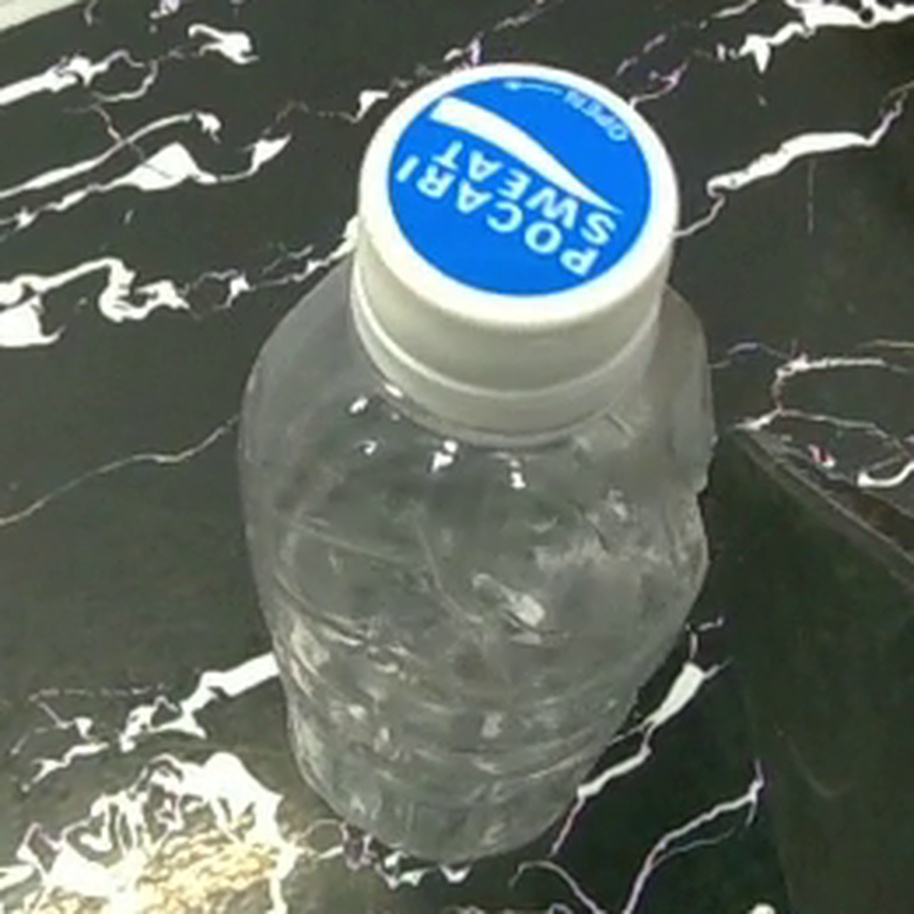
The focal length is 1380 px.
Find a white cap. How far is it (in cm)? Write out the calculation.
Location: (520, 194)
Endpoints: (492, 433), (533, 67)
Apparent size = √((533 − 492)² + (433 − 67)²) = 368 px
Real size ≈ 3.6 cm
Depth = focal length × real size / apparent size = 1380 × 3.6 / 368 = 13.5 cm
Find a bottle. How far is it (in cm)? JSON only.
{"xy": [474, 460], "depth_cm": 14.7}
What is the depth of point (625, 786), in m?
0.297
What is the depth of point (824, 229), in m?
0.369
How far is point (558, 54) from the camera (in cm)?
40.6
